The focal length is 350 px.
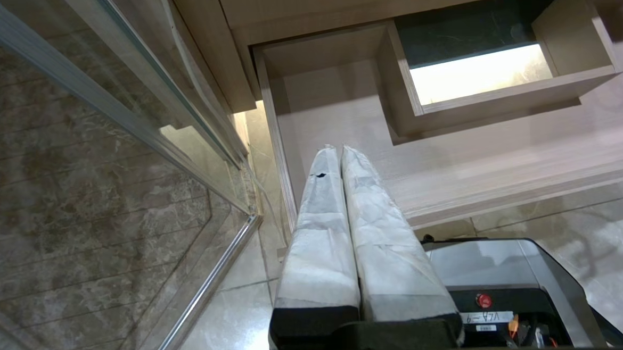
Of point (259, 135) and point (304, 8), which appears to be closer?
point (304, 8)

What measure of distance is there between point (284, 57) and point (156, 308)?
0.69 meters

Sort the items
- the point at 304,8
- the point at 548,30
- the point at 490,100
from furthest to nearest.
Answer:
the point at 548,30 → the point at 490,100 → the point at 304,8

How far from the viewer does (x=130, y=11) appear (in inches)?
14.29

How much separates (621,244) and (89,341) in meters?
1.42

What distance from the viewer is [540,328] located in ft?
2.23

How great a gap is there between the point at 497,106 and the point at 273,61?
45.9cm

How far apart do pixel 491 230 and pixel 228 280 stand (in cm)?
72.9

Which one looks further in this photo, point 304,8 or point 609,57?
point 609,57

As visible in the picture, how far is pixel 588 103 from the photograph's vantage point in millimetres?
761

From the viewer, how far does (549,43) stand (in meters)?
0.78

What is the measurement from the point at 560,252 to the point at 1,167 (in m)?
1.57

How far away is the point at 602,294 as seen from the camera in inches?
35.64

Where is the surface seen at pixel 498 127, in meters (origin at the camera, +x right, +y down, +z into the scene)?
(0.408, -0.103, 0.748)

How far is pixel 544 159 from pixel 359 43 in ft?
1.53

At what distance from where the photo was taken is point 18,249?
2.914 ft

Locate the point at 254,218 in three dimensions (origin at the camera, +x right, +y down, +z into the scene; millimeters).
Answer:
(-152, 116, 898)

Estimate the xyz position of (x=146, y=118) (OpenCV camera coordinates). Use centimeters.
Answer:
(-17.6, -6.0, 36.2)

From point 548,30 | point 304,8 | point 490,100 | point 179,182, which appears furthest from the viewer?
point 179,182

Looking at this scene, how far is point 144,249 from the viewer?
2.902 feet

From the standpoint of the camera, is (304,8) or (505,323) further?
(505,323)

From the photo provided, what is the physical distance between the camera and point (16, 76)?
39.61 inches

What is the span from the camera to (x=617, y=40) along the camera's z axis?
796 millimetres
